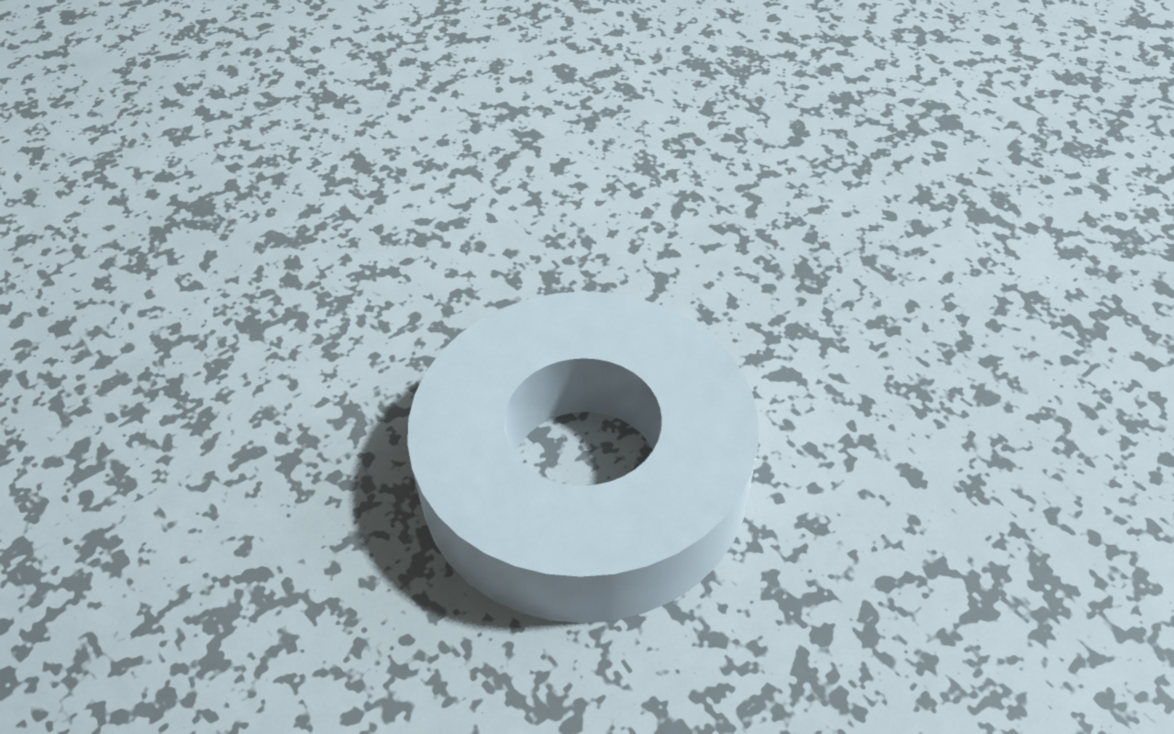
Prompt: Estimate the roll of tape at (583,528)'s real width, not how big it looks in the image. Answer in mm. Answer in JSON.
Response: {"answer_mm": 68}

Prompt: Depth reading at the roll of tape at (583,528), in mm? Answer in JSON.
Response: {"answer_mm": 197}

